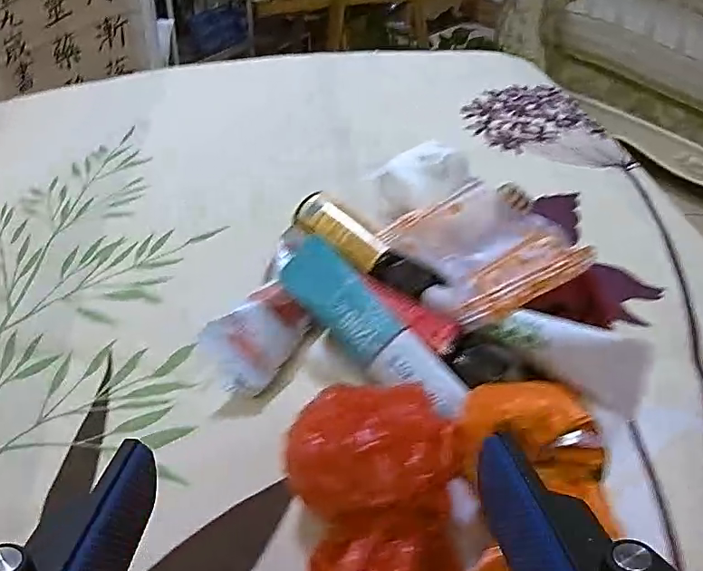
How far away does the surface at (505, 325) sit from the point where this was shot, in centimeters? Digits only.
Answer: 17.8
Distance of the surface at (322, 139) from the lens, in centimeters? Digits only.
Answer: 33.7
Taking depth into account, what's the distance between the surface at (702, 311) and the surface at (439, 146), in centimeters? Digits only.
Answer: 15.1
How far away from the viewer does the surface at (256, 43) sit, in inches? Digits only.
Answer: 57.2
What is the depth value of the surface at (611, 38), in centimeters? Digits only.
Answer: 130.0
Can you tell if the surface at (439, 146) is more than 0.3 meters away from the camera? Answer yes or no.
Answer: no
